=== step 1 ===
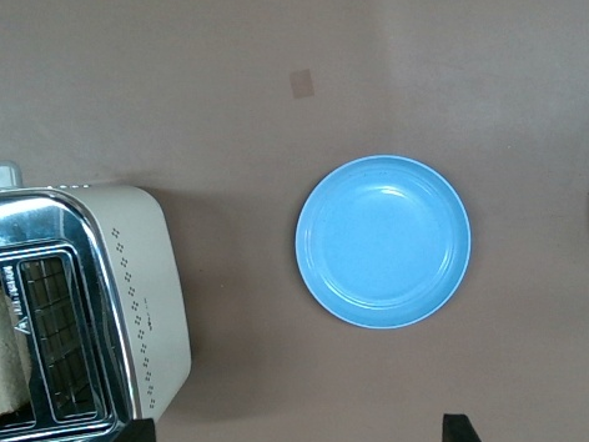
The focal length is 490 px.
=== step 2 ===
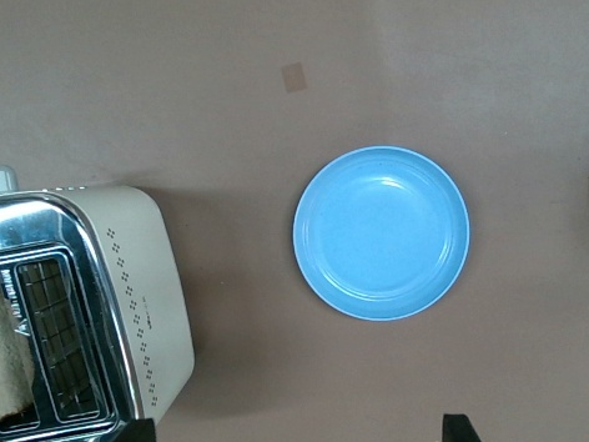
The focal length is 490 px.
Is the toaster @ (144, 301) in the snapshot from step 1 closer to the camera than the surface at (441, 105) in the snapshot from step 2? yes
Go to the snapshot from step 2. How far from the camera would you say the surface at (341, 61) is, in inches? 21.5 in
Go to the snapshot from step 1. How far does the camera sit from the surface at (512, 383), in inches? 22.4 in
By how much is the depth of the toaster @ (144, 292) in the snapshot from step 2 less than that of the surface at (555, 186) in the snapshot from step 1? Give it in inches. 3.2 in
